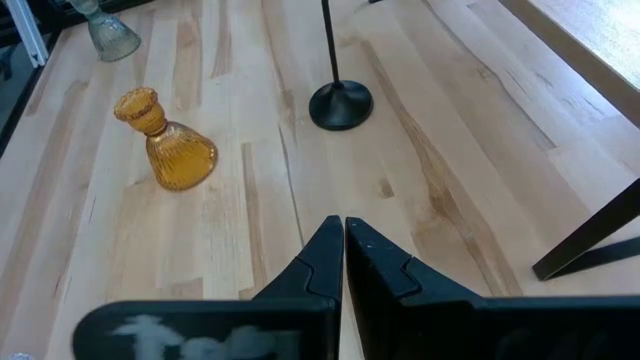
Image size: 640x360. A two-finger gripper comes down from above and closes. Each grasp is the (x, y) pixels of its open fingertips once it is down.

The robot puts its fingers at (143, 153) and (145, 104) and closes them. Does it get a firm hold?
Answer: Yes

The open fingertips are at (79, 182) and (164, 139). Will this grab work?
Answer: No

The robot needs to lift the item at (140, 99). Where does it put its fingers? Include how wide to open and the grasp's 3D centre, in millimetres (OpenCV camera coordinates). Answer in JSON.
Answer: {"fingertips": [[130, 149], [185, 110]], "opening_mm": 59, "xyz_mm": [-144, -46, 294]}

